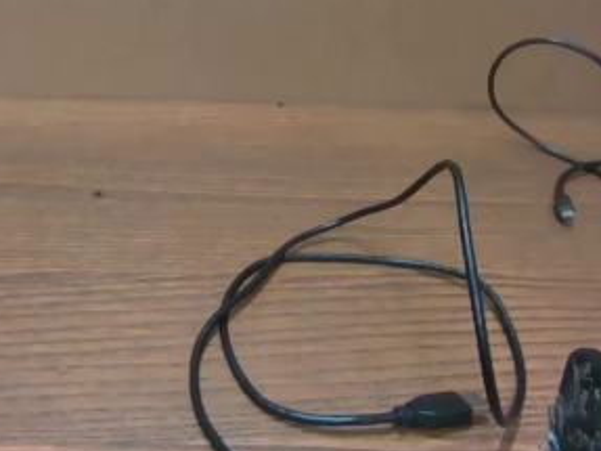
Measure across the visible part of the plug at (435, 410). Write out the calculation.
Physical span ~ 3.8 cm
Edge pixels: (394, 415), (473, 407)
Span in the image = sqrt((473 - 394)**2 + (415 - 407)**2) = 79 px
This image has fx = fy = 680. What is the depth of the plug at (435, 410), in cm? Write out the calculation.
Depth = focal length * physical span / span in the image = 680 * 3.8 / 79 = 32.7 cm
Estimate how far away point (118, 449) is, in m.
0.292
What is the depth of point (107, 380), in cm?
32.6
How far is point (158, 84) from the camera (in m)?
0.627
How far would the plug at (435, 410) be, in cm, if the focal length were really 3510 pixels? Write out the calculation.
Depth = focal length * physical span / span in the image = 3510 * 3.8 / 79 = 168.8 cm
